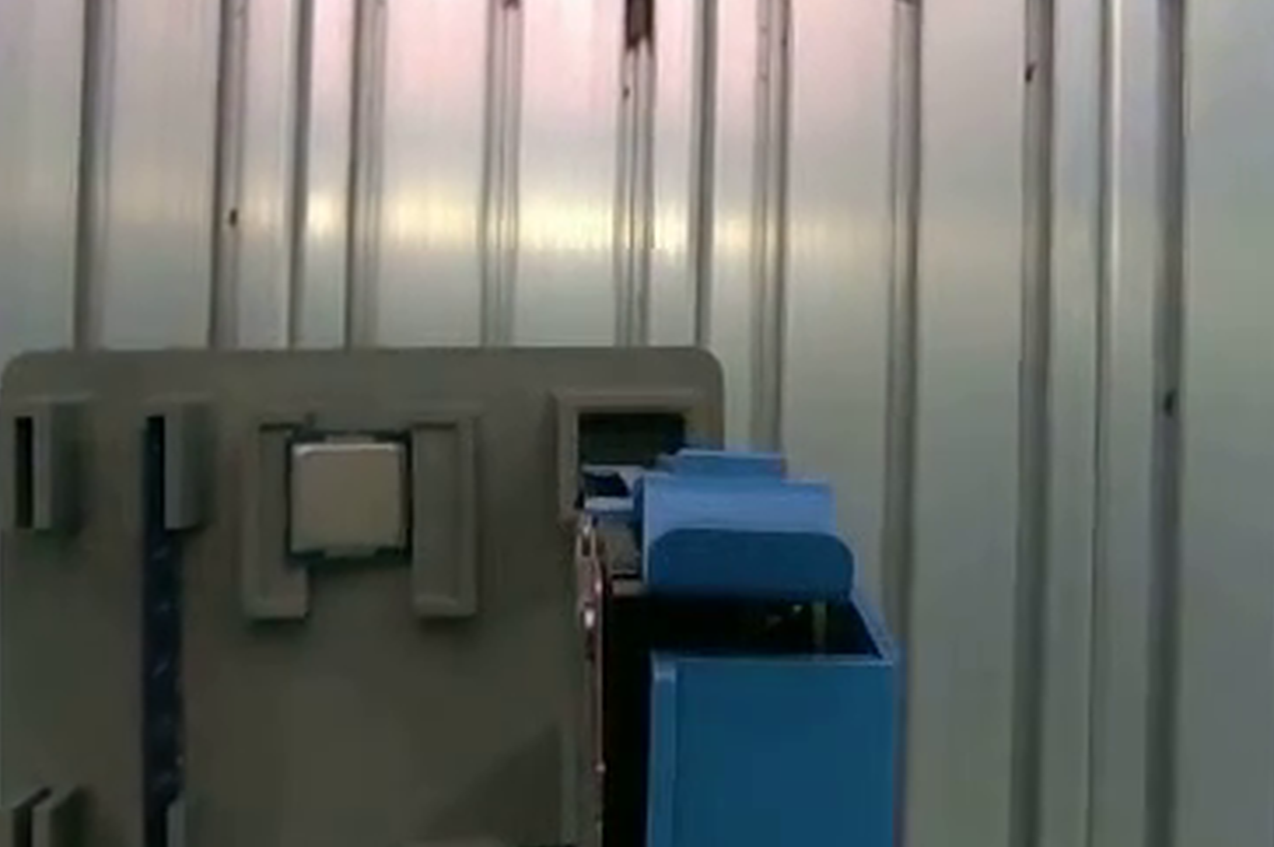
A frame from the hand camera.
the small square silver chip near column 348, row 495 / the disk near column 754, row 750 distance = 28.9 cm
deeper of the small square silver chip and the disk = The small square silver chip
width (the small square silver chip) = 3.1 cm
